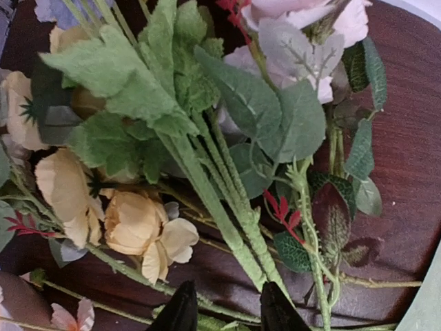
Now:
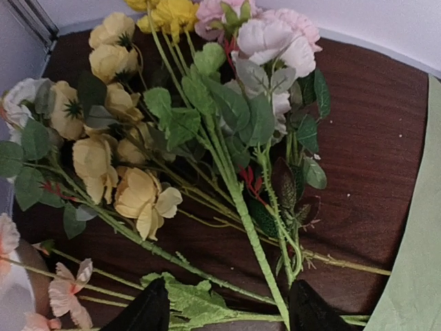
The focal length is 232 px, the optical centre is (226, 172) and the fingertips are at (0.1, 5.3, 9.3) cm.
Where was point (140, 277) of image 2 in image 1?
[152, 309]
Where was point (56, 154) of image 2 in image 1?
[20, 174]
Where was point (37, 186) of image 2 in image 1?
[7, 225]
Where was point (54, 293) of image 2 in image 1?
out of view
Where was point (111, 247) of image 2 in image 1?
[113, 279]
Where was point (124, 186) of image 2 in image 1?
[115, 219]
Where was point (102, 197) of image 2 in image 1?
[87, 241]
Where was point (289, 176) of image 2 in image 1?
[341, 209]
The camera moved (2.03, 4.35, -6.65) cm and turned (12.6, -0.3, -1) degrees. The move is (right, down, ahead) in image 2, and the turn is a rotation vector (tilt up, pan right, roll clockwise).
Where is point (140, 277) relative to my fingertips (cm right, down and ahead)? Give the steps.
In image 1: (152, 309)
Lens distortion: too large to triangulate
Depth by eye ≈ 20.4 cm
Right of the camera ≈ -8.5 cm
Down from the camera ≈ 10.4 cm
From the fingertips = (right, down, depth) - fingertips = (-8.5, 10.4, 20.4) - (0.1, 5.3, 9.3) = (-8.6, 5.1, 11.1) cm
Between the fingers? no
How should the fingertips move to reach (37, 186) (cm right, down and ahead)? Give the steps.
In image 1: (7, 225)
Lens distortion: too large to triangulate
Depth by eye ≈ 17.3 cm
Right of the camera ≈ -18.2 cm
Down from the camera ≈ 1.3 cm
From the fingertips = (right, down, depth) - fingertips = (-18.2, 1.3, 17.3) - (0.1, 5.3, 9.3) = (-18.3, -4.0, 8.0) cm
Between the fingers? no
